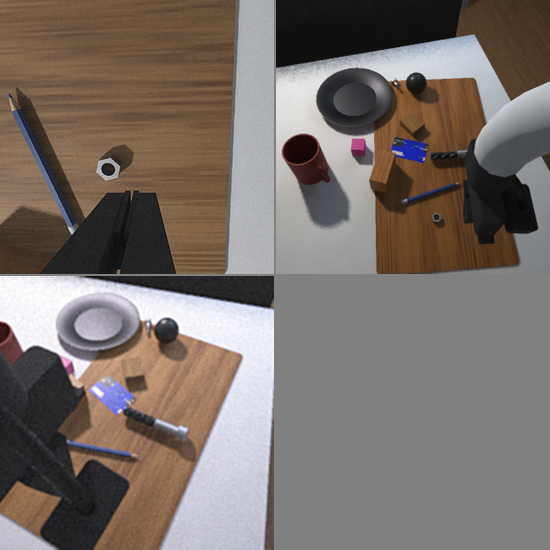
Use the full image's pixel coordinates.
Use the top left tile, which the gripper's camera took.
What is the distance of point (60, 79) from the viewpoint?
0.219 m

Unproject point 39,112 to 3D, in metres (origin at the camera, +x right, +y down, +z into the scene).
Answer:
(-0.083, -0.021, 0.230)

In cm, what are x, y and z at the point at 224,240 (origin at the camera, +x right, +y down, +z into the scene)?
(8.5, 10.1, 24.1)

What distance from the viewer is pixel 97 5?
0.197 meters

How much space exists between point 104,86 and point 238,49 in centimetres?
11.1

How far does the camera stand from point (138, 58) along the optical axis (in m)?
0.204

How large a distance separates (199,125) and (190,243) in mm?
121

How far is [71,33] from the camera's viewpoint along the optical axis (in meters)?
0.206

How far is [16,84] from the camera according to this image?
0.741 ft

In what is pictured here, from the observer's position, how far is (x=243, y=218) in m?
0.234

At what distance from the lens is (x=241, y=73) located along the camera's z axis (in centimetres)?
19.7

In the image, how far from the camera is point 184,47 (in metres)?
0.195

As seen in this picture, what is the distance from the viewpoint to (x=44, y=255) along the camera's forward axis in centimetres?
27.4

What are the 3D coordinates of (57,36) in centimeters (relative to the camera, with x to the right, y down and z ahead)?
(-6.2, -7.9, 20.9)
